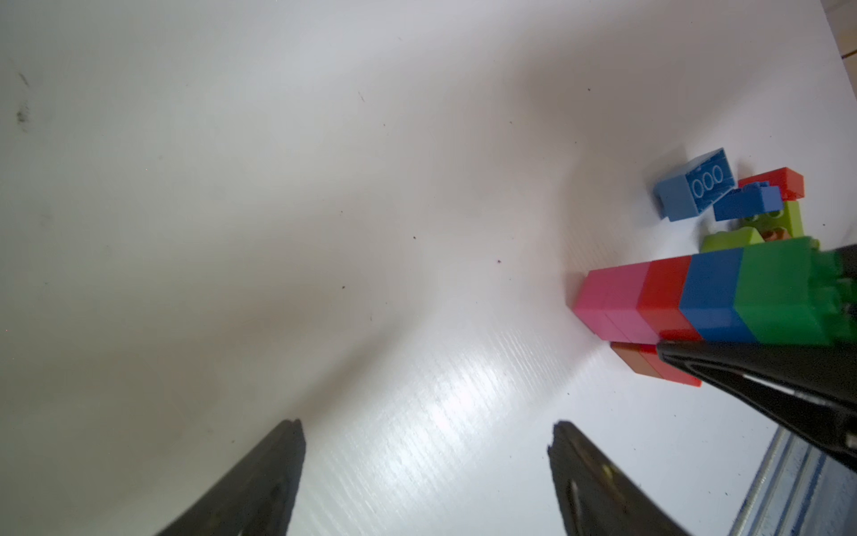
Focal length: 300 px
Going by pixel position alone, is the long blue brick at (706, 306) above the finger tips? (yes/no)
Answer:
Yes.
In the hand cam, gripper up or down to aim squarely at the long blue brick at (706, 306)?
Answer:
Up, as the camera sees it.
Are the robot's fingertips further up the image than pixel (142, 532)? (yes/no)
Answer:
Yes.
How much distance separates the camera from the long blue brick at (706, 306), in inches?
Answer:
The camera is 5.3 in from the long blue brick at (706, 306).
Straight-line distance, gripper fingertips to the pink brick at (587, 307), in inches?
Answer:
approx 5.4 in
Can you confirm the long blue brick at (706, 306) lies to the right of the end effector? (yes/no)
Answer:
yes
